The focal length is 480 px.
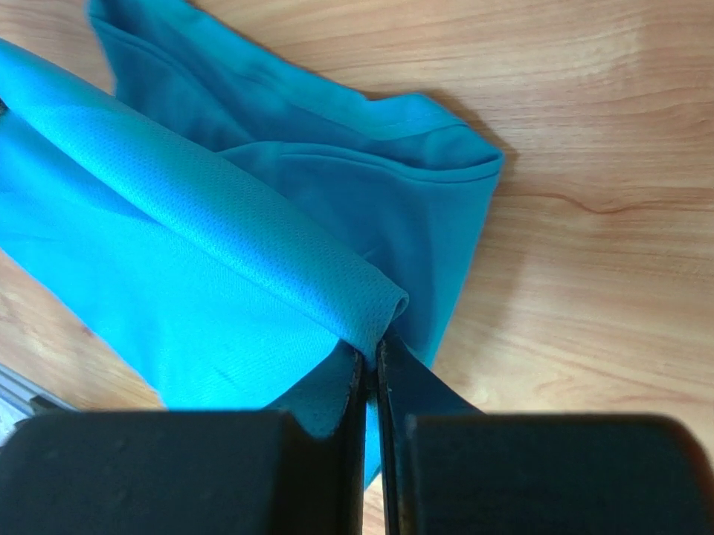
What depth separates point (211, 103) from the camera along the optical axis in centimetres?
21.6

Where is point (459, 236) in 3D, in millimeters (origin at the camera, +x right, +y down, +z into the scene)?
(37, -11, 170)

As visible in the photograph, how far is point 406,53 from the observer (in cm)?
16.5

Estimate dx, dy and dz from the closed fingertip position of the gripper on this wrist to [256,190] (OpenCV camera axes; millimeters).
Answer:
(-38, -42, 7)

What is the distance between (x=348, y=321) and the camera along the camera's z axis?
0.432 ft

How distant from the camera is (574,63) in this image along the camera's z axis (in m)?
0.136

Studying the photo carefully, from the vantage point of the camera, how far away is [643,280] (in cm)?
14.5

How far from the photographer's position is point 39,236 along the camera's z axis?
230mm

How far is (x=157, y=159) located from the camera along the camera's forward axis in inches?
6.21

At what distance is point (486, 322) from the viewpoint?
18.4 centimetres

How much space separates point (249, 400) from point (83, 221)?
11.0cm

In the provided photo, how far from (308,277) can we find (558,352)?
9.7cm

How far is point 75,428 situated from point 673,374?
169mm

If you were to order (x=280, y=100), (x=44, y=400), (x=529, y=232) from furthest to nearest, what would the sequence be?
(x=44, y=400) → (x=280, y=100) → (x=529, y=232)

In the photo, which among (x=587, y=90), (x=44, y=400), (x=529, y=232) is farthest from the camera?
(x=44, y=400)

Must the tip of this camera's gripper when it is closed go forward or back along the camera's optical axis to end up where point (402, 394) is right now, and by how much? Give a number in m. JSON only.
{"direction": "back", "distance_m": 0.065}

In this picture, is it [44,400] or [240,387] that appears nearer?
[240,387]

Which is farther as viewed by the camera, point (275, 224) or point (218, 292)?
point (218, 292)

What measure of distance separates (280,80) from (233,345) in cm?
11.3

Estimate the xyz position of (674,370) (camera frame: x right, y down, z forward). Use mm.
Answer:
(102, 33, 148)

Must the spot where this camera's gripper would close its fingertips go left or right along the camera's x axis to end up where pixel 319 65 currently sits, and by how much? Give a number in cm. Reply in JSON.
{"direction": "left", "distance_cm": 2.0}

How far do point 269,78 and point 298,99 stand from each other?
17 millimetres

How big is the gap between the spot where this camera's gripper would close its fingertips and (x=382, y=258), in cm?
3.7

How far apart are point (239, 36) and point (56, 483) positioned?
0.692 ft

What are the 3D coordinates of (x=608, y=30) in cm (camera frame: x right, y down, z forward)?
(7.0, -6.5, 12.8)

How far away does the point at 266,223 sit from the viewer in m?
0.148

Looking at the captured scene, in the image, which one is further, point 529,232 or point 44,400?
point 44,400
